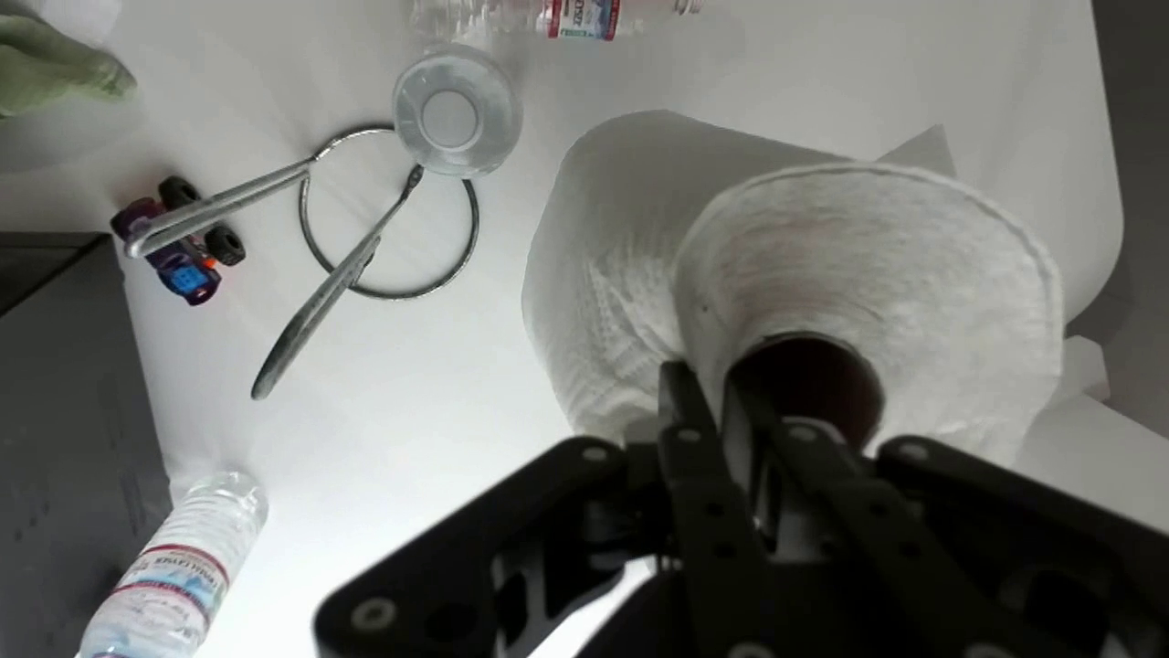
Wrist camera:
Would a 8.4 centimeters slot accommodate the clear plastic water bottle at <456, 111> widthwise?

yes

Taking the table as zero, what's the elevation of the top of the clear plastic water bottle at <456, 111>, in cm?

19.7 centimeters

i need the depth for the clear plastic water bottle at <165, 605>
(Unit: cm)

41.4 centimeters

